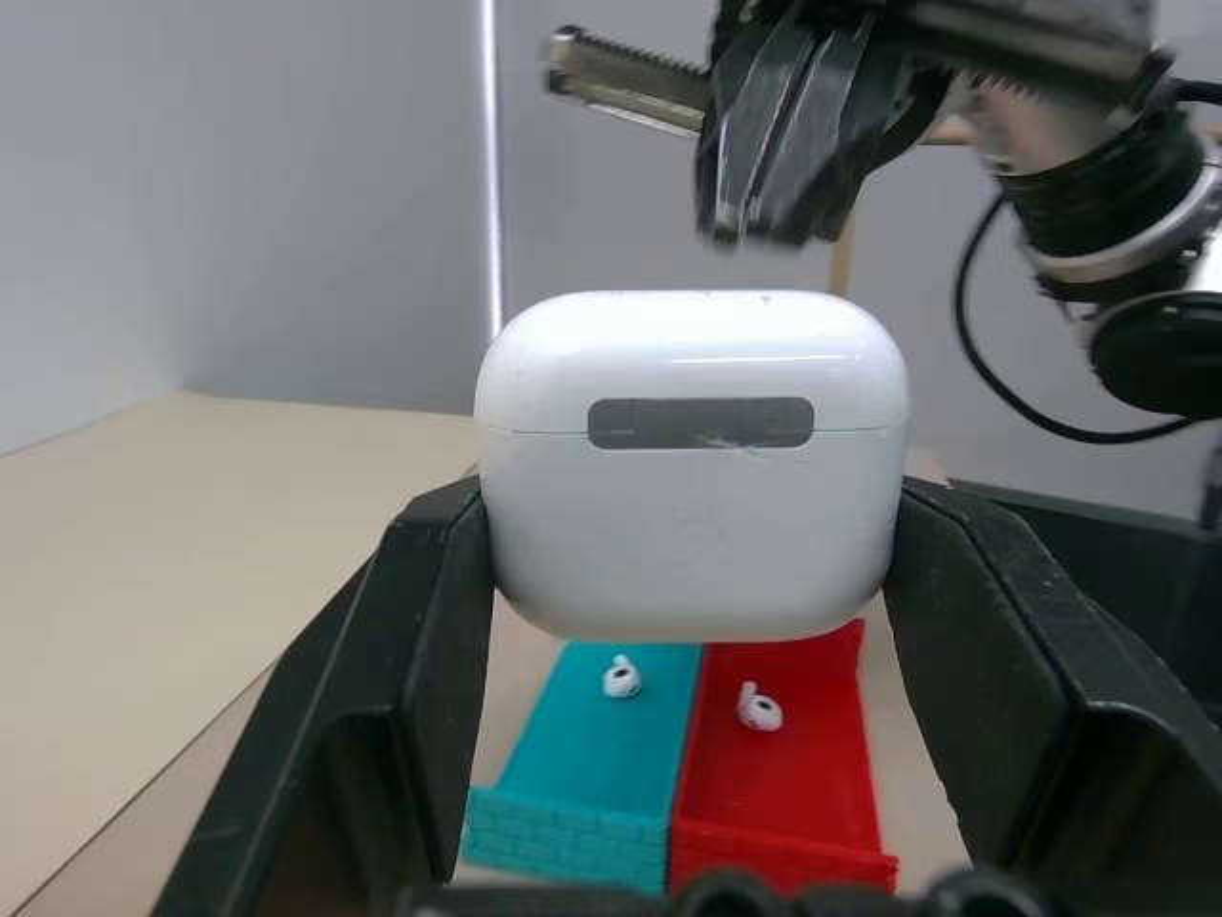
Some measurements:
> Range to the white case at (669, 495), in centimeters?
8.4 cm
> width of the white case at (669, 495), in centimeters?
4.8 cm
